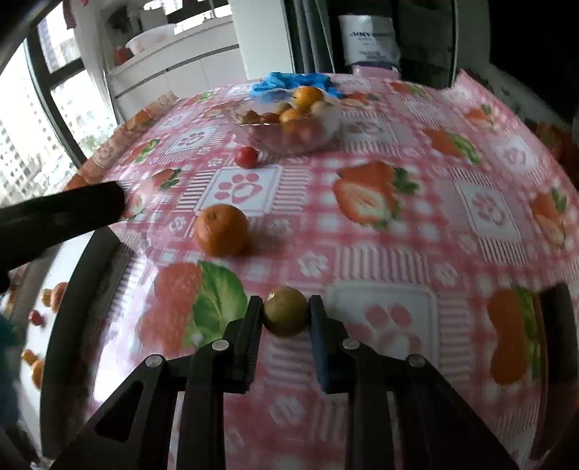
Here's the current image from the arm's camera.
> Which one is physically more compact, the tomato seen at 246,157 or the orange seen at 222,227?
the tomato
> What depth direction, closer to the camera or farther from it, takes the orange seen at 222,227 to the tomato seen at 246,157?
farther
